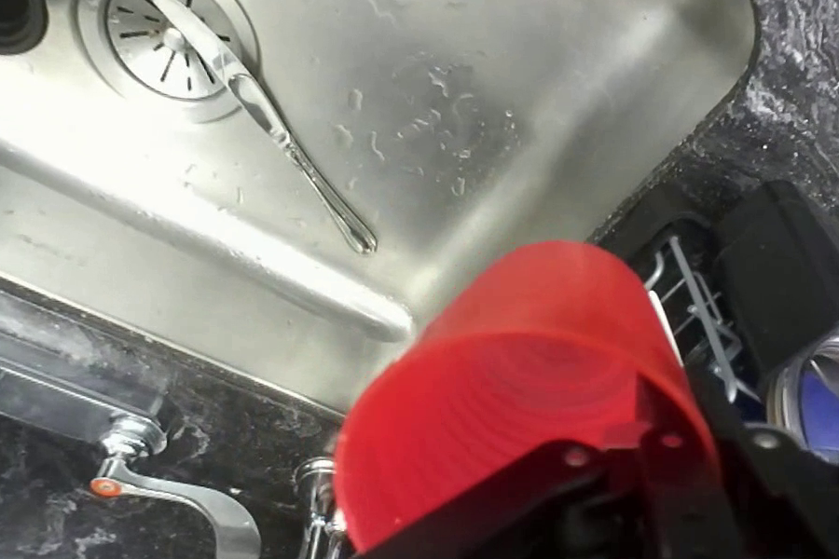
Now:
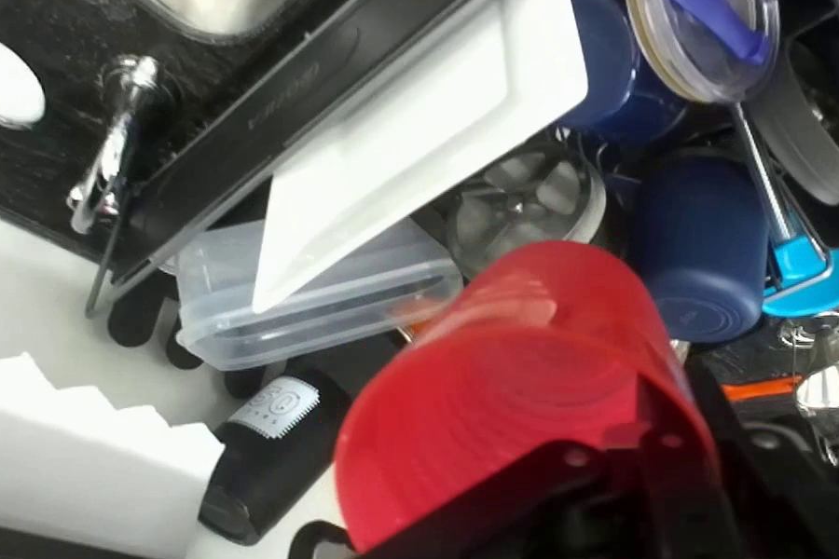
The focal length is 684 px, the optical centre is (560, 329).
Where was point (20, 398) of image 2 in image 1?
out of view
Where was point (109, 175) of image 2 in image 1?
out of view
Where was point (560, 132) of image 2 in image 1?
hidden
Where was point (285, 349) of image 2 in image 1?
out of view
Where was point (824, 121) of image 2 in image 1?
out of view
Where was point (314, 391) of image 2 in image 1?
out of view
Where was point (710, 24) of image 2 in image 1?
out of view
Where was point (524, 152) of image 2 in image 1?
hidden
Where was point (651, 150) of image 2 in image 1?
hidden
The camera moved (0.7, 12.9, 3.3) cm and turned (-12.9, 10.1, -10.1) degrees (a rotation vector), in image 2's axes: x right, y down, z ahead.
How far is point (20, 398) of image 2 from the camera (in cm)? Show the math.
In image 1: out of view, so can't triangulate
Depth by eye: about 29.0 cm
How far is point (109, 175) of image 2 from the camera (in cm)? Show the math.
In image 1: out of view, so can't triangulate
Depth by eye: about 35.6 cm
